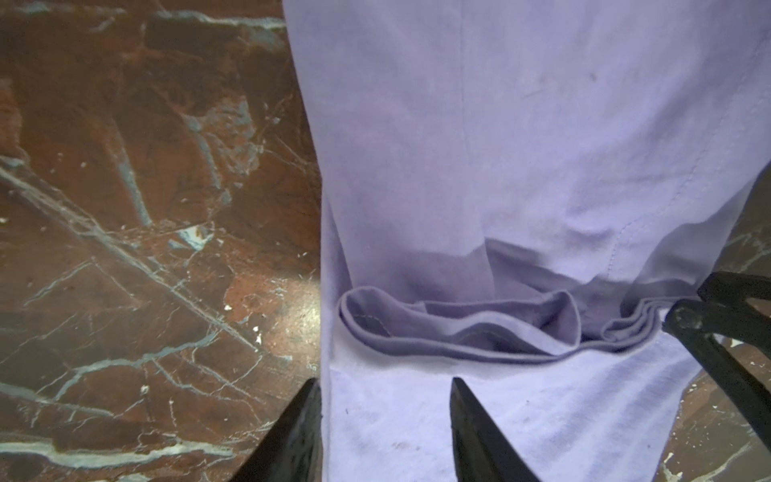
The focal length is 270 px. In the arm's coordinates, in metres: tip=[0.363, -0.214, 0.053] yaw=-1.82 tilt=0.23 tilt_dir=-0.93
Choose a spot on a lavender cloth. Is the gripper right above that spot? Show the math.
Lavender cloth: pixel (542, 143)
Spot straight below the gripper: (368, 321)
Gap right in the image ≈ 0.069 m
Gap up in the image ≈ 0.079 m
Image right, in the arm's axes = (cos(yaw), sin(yaw)) = (cos(-1.82), sin(-1.82)) = (-0.247, -0.969)
Image up, in the arm's axes = (-sin(yaw), cos(yaw)) = (0.969, -0.247)
Move = gap right * image right + gap up * image up = 0.069 * (-0.247, -0.969) + 0.079 * (0.969, -0.247) = (0.060, -0.086) m
New position = tip + move = (0.363, -0.214) + (0.060, -0.086) = (0.423, -0.300) m
Distance to move = sqrt(0.060^2 + (-0.086)^2) = 0.105 m
Lined up (within 0.02 m)? 0.105 >= 0.02, so no
